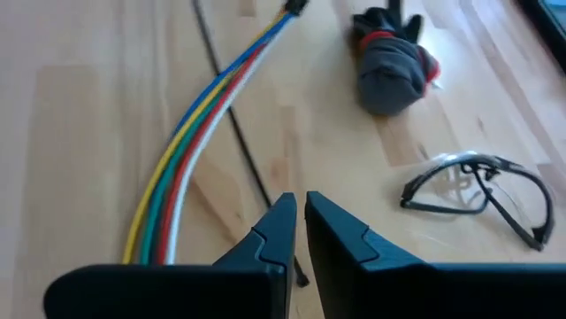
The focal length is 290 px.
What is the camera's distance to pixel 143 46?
0.229m

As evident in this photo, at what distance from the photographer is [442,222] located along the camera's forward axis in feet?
0.804

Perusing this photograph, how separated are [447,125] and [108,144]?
0.982ft

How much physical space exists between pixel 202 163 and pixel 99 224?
70mm

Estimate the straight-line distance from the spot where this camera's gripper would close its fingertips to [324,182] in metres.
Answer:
0.114

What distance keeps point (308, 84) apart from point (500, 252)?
0.752ft

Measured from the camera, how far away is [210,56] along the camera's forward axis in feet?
0.797

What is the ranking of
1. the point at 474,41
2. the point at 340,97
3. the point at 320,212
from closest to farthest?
the point at 320,212 → the point at 340,97 → the point at 474,41

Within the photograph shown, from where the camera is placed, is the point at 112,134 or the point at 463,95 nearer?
the point at 112,134

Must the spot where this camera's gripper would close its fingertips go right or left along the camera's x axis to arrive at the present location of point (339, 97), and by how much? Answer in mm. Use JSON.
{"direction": "right", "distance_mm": 40}

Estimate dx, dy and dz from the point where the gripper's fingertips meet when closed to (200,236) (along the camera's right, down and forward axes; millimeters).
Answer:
(-63, 31, 72)

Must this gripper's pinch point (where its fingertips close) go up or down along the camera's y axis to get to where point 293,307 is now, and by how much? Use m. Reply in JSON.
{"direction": "down", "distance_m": 0.078}

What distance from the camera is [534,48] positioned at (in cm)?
40.1

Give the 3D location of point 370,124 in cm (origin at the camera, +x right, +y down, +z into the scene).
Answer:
(7.9, -3.0, 25.6)

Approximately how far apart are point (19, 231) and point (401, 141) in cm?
27.8

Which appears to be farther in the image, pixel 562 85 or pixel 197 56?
pixel 562 85

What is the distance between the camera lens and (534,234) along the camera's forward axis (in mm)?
272

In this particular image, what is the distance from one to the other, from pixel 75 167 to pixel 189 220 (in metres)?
0.076

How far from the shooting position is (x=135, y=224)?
0.569 ft

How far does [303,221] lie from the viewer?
20.6 centimetres

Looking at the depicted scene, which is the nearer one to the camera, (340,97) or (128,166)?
(128,166)

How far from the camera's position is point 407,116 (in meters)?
0.274

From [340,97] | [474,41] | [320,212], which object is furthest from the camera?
[474,41]

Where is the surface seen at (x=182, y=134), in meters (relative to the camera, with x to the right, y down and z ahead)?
(-0.070, -0.017, 0.202)

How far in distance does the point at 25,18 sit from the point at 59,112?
0.088m

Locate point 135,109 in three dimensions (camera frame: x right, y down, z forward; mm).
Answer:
(-105, -35, 203)

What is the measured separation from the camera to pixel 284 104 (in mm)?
234
